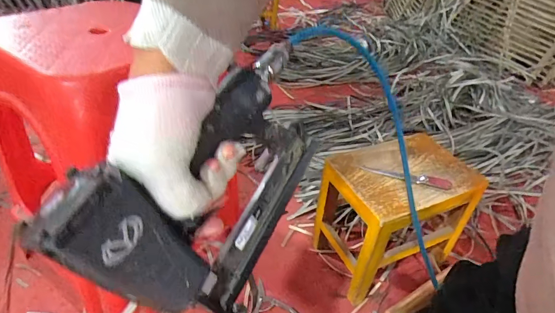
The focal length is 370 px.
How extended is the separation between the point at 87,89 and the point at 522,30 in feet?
7.55

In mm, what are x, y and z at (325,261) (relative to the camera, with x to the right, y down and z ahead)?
(121, 263, 914)

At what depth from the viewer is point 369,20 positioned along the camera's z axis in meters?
2.56

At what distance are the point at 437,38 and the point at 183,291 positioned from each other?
2263 mm

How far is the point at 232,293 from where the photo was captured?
29.4 cm

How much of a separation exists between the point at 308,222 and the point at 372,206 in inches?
14.26

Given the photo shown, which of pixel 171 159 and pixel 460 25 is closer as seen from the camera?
pixel 171 159

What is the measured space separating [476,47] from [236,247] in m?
2.24

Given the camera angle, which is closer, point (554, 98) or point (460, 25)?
point (554, 98)

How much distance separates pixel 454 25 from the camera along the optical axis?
86.41 inches

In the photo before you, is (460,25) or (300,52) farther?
(460,25)

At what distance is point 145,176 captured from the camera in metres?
0.23

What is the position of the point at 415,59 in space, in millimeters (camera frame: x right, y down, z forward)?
(738, -516, 1945)

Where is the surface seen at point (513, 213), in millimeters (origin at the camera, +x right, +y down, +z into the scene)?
(703, 168, 1071)

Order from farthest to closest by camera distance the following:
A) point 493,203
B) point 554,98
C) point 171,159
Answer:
point 554,98
point 493,203
point 171,159

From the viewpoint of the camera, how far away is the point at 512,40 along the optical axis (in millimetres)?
2021

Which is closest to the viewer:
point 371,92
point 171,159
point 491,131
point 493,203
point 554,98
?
point 171,159

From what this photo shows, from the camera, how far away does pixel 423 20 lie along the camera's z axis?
2.26 metres

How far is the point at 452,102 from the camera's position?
1442 millimetres

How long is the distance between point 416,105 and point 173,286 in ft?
4.25

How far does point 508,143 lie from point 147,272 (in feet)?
4.78

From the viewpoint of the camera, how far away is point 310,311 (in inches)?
30.91

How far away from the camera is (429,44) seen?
6.806 ft
